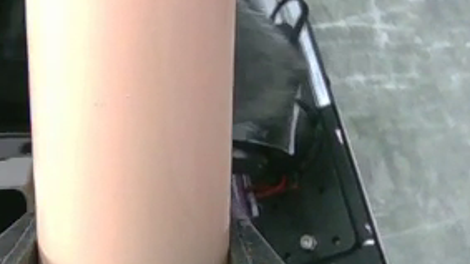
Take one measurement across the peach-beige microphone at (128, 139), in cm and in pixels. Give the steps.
Real span ~ 3.1 cm
Edge pixels: (34, 139), (230, 139)
Span in the image = 230 - 34 = 196 px
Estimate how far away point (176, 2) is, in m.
0.103
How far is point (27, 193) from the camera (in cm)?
27.6
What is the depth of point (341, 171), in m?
0.555
